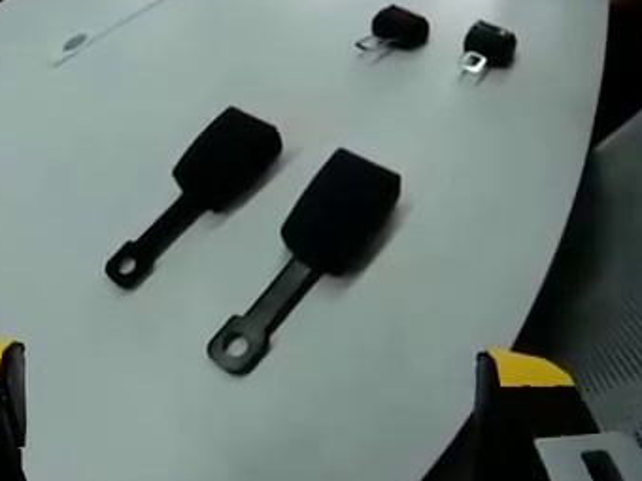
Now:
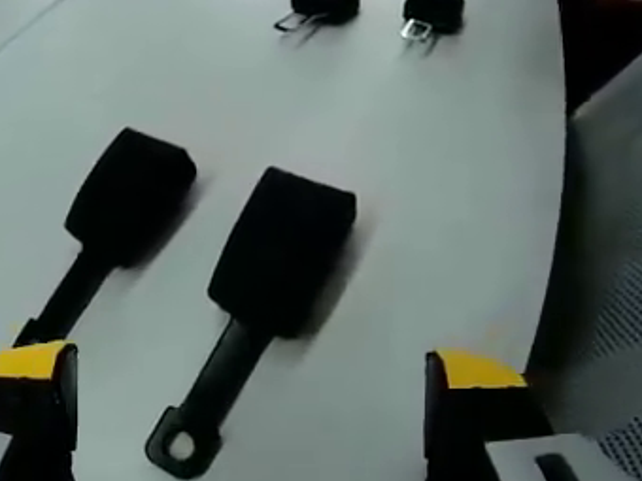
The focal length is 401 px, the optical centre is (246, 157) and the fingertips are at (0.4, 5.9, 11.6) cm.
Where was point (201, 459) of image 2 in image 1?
[250, 359]
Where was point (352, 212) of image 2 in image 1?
[397, 188]
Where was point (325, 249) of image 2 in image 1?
[374, 213]
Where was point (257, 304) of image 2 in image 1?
[314, 248]
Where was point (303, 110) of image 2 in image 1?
[371, 113]
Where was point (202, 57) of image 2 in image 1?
[294, 61]
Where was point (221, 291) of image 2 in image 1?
[290, 234]
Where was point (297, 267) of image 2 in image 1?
[349, 220]
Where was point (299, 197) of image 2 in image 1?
[358, 172]
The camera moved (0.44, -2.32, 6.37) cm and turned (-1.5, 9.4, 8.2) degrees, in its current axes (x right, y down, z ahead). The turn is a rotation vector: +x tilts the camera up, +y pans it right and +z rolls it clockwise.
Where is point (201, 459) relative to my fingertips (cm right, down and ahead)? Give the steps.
In image 1: (250, 359)
Lens distortion: too large to triangulate
Estimated depth ≈ 13.8 cm
Right of the camera ≈ -2.0 cm
Down from the camera ≈ 13.2 cm
Offset = (right, down, depth) - fingertips = (-2.0, 13.2, 13.8) - (0.4, 5.9, 11.6) = (-2.4, 7.3, 2.2) cm
Between the fingers? no
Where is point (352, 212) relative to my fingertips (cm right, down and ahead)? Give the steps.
In image 1: (397, 188)
Lens distortion: small
Without the rotation = (397, 188) rotated by (1.5, -9.4, -8.2) degrees = (328, 160)
Shift in y = 160 - 212 = -52 px
Pixels from centre = 160 - 157 = 3 px
Depth = (focal length * move down - pixels from centre * move ahead) / shift = (401 * (-2.32) - 3 * 6.37) / (-52) = (-930.32 - 19.11) / (-52) = -949.43 / (-52) = 18.3 cm
Right of the camera ≈ 5.0 cm
Down from the camera ≈ 2.6 cm
Offset = (right, down, depth) - fingertips = (5.0, 2.6, 18.3) - (0.4, 5.9, 11.6) = (4.6, -3.3, 6.7) cm
Between the fingers? no
